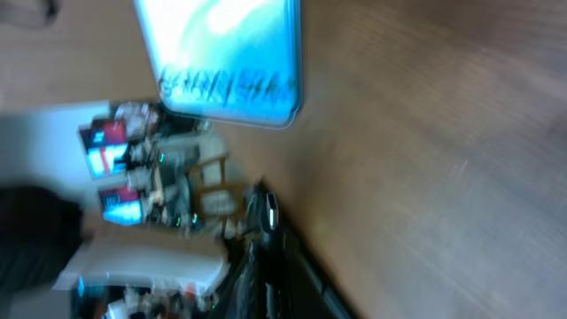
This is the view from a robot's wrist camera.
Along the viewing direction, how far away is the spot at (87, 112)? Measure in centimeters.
Approximately 296.2 centimeters
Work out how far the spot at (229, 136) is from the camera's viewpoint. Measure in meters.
Approximately 0.720 meters
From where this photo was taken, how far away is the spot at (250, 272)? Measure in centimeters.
Approximately 7.5 centimeters
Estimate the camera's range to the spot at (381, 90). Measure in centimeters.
Approximately 29.4 centimeters
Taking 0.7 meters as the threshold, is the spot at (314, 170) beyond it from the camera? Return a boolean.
False
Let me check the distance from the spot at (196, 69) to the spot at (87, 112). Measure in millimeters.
Approximately 3483 millimeters
